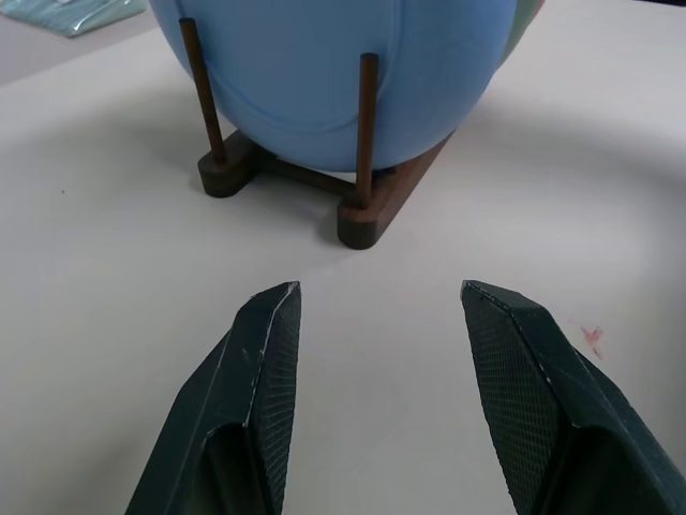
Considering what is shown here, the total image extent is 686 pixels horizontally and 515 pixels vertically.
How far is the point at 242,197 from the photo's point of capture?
0.858ft

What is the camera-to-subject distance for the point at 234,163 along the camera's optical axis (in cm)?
25.5

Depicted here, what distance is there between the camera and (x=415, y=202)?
263mm

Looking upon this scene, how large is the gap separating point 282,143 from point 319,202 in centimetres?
4.4

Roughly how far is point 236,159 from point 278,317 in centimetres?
19.9

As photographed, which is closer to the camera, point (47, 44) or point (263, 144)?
point (263, 144)

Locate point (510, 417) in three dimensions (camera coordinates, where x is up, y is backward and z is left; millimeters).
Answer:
(-28, -74, -29)

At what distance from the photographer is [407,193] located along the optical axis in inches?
10.22

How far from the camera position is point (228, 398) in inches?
2.42

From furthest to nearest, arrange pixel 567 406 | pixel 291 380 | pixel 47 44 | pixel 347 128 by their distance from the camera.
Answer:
pixel 47 44 > pixel 347 128 > pixel 291 380 > pixel 567 406

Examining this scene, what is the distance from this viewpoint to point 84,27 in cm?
44.8

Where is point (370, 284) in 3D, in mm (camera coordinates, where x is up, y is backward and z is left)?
(-13, -216, -14)

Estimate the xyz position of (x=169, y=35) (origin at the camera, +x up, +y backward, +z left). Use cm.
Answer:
(11.6, -21.6, 9.0)

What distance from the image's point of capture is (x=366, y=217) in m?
0.23

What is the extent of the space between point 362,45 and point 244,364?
0.15 metres

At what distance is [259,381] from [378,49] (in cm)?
15.1

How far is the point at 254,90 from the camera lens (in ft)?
0.70

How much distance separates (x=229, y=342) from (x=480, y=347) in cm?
5.4

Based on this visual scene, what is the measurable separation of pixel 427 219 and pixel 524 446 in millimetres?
193

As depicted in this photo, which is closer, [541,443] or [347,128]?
[541,443]

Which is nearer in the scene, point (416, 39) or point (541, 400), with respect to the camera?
point (541, 400)

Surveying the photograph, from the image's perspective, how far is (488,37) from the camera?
168 millimetres

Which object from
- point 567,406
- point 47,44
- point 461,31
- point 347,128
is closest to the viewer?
point 567,406
